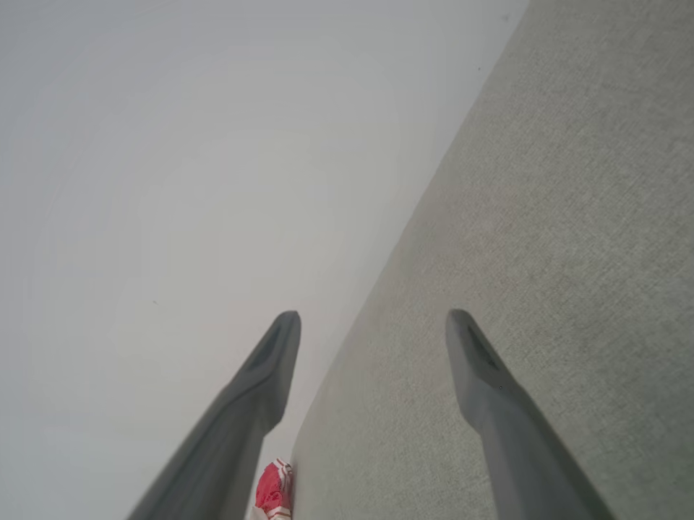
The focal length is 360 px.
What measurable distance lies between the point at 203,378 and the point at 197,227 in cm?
39.7

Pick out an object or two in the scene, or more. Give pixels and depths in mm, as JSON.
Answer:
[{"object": "garment", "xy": [274, 490], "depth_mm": 565}]

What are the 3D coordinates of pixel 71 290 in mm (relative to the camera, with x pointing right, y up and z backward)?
(-526, -59, -695)

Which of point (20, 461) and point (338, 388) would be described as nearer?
point (338, 388)

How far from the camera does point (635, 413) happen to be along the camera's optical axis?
0.418ft

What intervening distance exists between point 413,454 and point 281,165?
0.46m

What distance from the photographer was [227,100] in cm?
52.5

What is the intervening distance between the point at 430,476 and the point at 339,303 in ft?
1.64

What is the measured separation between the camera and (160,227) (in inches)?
24.90

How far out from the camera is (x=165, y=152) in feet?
1.85

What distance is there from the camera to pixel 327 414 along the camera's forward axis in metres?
0.51

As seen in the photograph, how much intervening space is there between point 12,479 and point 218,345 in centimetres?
85.2

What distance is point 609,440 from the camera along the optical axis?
5.28 inches

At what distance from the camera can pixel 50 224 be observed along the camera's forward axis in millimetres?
620

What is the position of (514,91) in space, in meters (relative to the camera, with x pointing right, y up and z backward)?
(0.132, 0.134, -0.273)

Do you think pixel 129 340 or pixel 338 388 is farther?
pixel 129 340

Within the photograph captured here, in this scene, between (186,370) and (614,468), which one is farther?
(186,370)

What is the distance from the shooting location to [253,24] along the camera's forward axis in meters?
0.47
